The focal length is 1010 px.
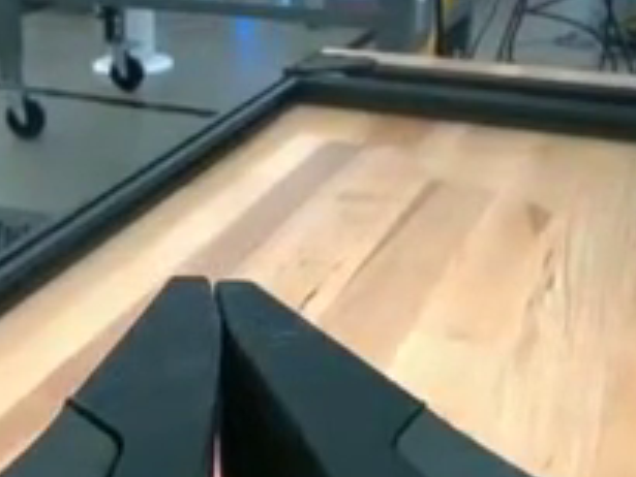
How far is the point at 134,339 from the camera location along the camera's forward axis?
0.290 feet

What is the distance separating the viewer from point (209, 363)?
0.084 metres

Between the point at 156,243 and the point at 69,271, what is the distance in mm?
47

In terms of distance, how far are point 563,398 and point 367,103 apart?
341 millimetres

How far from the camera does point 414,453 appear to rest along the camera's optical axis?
71 mm

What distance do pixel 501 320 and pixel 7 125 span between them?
2231 mm

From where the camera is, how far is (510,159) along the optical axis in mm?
620

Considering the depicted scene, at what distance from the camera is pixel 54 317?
417 millimetres

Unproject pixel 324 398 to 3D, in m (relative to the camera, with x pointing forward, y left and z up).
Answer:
(0.079, 0.000, -0.012)

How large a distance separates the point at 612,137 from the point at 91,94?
2256 mm

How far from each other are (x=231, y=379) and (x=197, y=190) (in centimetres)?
46.7

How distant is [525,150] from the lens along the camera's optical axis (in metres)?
0.632

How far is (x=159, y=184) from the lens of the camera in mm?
543

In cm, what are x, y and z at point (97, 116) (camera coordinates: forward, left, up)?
(256.0, 57.7, 31.9)

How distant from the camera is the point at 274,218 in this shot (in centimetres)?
52.1

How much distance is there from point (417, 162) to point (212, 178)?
0.403 ft

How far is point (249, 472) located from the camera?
9.0 cm

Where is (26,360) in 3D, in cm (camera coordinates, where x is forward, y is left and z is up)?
(38.5, 11.4, -4.8)
